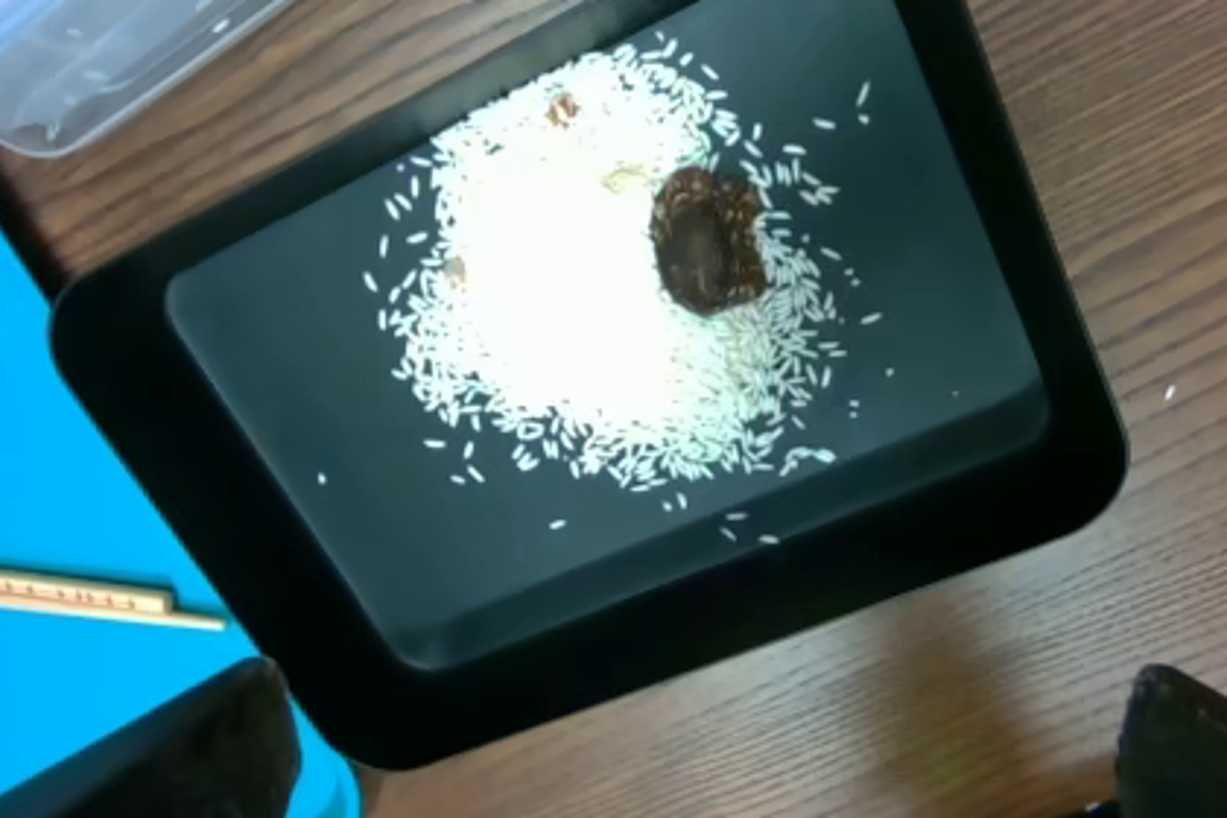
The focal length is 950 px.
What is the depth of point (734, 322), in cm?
29.7
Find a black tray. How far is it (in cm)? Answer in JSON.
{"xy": [454, 623], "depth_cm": 34.4}
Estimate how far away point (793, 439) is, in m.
0.31
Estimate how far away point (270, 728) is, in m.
0.09
